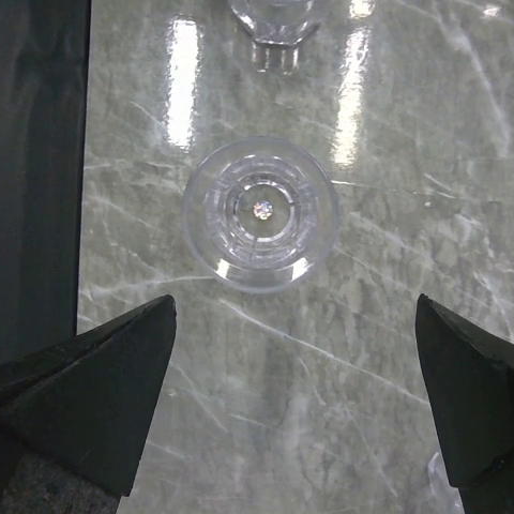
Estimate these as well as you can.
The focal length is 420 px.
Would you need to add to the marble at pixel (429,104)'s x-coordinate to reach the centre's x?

no

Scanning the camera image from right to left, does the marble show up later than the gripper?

no

